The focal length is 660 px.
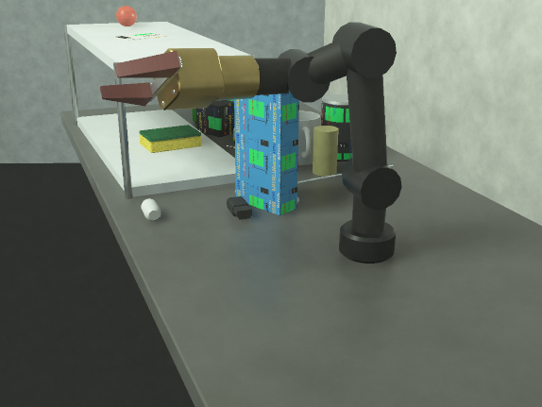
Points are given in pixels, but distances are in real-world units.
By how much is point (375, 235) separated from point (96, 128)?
2.413 feet

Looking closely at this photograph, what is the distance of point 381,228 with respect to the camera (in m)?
0.829

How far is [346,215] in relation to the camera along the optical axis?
973 mm

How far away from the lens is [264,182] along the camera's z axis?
3.192 feet

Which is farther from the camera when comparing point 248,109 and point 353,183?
point 248,109

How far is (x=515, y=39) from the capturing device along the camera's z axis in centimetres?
109.6

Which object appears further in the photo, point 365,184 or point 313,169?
point 313,169

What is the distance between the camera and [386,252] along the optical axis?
32.49 inches

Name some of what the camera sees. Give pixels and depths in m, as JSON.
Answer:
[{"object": "card", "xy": [139, 37], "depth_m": 1.202}, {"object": "plug", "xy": [150, 210], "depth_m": 0.938}, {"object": "cylinder", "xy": [325, 150], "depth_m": 1.121}, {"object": "box", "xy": [267, 151], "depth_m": 0.952}]

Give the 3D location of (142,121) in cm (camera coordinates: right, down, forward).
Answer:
(-27.0, -17.2, 140.6)

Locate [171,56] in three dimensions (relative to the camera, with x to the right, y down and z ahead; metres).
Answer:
(-0.099, -0.147, 0.668)

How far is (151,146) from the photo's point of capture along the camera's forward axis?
1.192 m

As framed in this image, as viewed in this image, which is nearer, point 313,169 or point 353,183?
point 353,183

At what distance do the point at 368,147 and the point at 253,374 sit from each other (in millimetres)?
310

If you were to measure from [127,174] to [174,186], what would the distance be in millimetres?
81

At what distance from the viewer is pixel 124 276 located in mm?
2788

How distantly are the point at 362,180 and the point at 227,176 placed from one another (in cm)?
35.6

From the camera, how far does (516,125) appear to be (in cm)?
111.7
